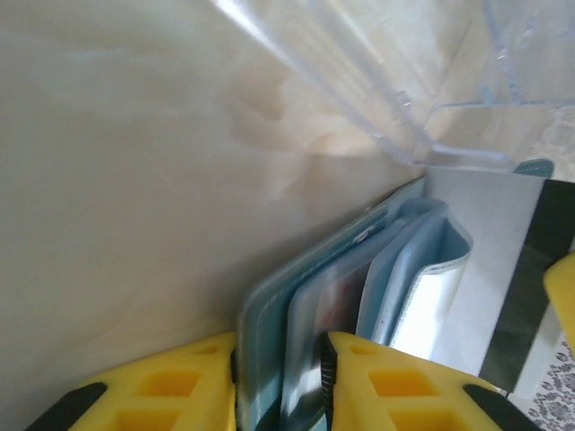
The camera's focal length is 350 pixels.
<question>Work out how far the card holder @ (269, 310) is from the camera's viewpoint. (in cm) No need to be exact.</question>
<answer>Depth: 8 centimetres.</answer>
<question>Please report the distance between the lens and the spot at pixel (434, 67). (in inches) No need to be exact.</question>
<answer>Estimated at 4 inches.</answer>
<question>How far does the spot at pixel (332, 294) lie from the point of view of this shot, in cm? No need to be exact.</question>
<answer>It's about 9 centimetres away.</answer>
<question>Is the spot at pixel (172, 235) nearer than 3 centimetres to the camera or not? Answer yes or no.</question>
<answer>no</answer>
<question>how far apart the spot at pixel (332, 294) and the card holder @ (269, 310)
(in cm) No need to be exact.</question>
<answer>That's roughly 2 centimetres.</answer>
